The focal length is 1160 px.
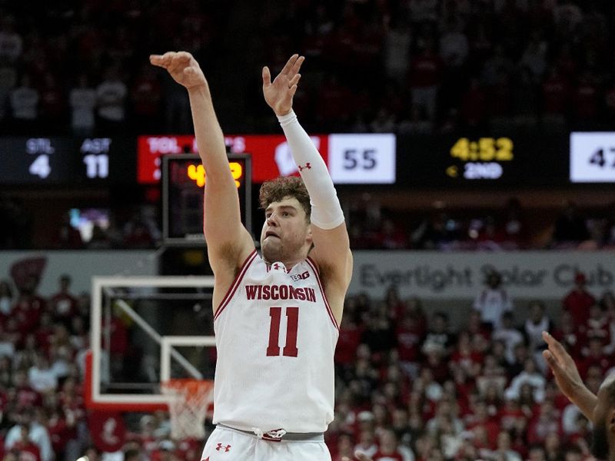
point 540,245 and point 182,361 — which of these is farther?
point 540,245

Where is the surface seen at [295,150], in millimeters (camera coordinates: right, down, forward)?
(-51, -346, 5020)

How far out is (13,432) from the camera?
49.0ft

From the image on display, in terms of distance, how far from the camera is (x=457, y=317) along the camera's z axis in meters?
18.0

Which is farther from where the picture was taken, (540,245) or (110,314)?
(540,245)

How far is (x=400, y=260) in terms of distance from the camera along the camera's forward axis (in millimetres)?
18031

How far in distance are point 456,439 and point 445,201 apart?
8.27 meters

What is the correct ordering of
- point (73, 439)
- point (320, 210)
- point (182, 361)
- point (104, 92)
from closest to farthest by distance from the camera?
point (320, 210), point (182, 361), point (73, 439), point (104, 92)

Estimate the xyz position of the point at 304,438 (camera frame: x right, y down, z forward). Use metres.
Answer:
(-0.01, 0.88, 4.93)

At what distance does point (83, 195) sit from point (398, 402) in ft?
30.2

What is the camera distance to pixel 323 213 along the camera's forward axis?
16.4ft

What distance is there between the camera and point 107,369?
13039mm

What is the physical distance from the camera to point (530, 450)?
1366 centimetres

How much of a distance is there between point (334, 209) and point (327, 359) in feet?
2.14

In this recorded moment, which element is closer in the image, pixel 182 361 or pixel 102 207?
pixel 182 361

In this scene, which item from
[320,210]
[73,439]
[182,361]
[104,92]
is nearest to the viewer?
[320,210]

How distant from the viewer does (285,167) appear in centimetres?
1599

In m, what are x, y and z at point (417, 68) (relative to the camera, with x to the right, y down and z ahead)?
(1.75, -2.58, 18.58)

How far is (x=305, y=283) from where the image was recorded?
5074 mm

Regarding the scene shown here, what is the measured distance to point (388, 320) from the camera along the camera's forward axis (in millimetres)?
17047

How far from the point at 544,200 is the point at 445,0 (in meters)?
4.16

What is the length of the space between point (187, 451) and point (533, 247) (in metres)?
7.37

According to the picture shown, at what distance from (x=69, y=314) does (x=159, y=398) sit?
601 cm
